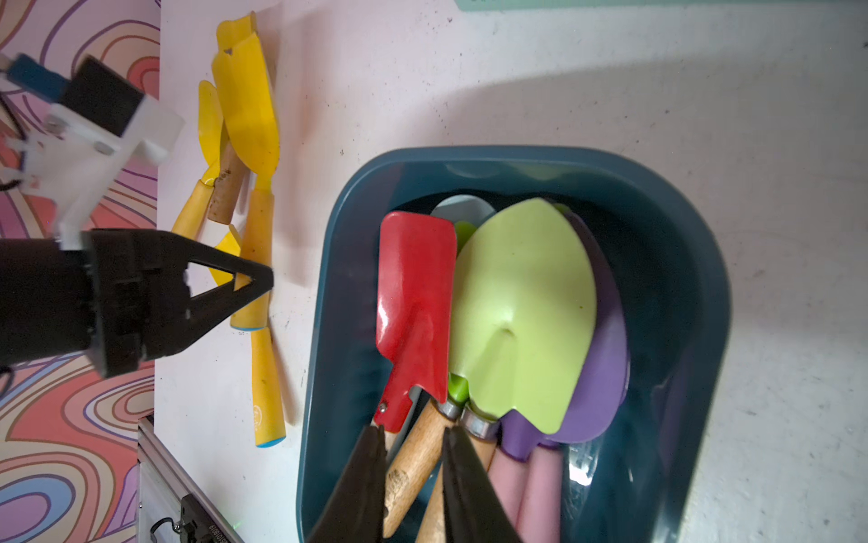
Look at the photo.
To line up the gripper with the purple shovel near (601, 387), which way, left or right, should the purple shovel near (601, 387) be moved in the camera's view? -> Left.
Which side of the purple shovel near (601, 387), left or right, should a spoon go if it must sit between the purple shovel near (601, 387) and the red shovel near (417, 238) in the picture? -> Left.
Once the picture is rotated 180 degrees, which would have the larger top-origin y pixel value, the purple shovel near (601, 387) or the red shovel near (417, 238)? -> The red shovel.
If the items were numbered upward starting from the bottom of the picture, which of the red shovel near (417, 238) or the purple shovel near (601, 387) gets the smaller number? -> The purple shovel.
